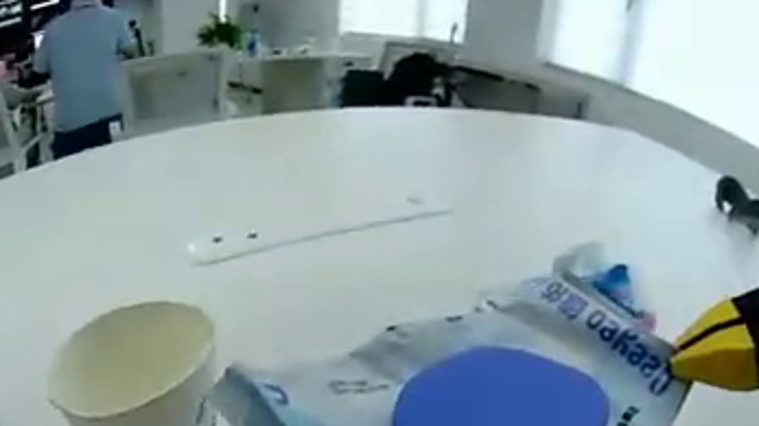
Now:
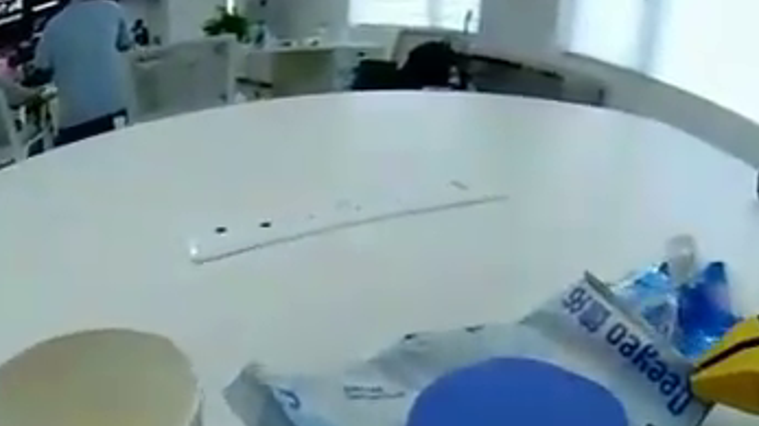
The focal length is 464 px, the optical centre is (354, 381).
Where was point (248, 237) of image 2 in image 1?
[242, 244]
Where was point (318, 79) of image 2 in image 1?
[307, 87]
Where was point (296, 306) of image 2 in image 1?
[275, 299]
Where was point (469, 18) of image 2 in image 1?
[455, 29]
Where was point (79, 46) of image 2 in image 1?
[77, 53]
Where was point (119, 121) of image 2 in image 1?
[114, 127]
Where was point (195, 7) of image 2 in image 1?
[189, 12]
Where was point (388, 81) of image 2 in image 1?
[375, 93]
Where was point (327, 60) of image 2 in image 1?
[316, 69]
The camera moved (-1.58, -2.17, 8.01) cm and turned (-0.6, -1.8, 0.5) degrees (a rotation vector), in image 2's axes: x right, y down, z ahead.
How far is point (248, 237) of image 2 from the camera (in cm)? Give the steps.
In image 1: (242, 244)
Lens distortion: too large to triangulate
Depth by eye ≈ 31.9 cm
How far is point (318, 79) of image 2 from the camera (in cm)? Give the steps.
In image 1: (307, 87)
Lens distortion: too large to triangulate
Depth by eye ≈ 265.1 cm
